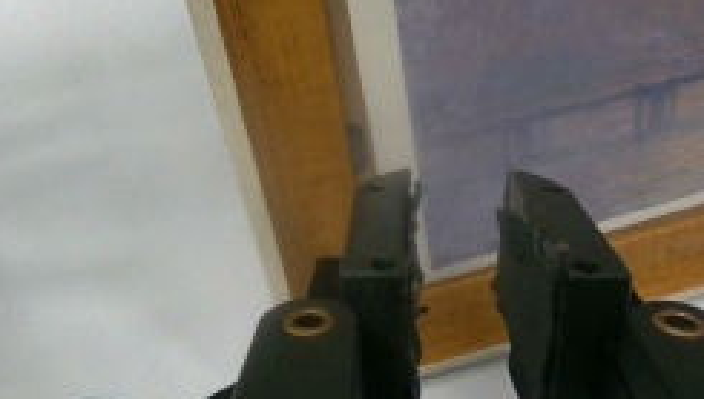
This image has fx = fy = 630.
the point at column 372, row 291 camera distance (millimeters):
75
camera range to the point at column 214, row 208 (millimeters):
249
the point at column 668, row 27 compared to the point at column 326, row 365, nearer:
point at column 326, row 365
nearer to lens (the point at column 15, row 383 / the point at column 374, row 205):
point at column 374, row 205
